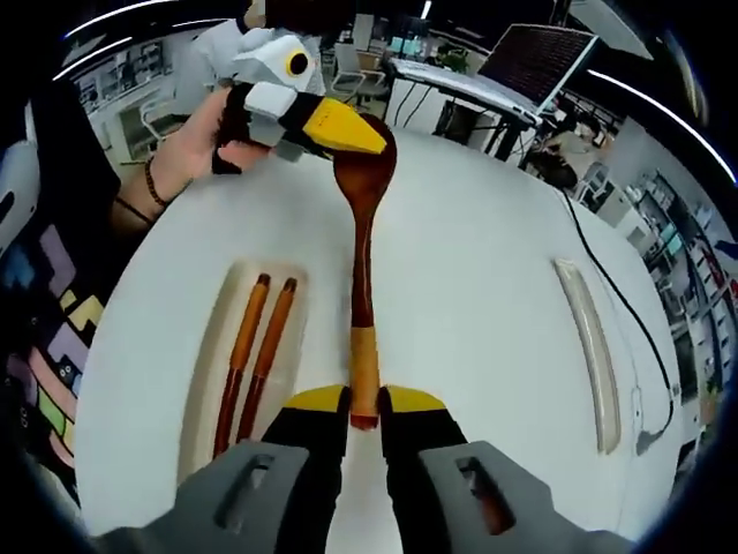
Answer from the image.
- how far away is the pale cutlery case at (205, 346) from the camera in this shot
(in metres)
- 0.108 metres
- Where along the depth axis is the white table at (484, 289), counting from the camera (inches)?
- 7.1 inches
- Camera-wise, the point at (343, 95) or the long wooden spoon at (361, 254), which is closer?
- the long wooden spoon at (361, 254)
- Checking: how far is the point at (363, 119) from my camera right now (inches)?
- 4.8 inches
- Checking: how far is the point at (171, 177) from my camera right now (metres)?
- 0.161 metres
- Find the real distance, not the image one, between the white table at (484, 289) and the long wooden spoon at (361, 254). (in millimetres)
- 114 millimetres
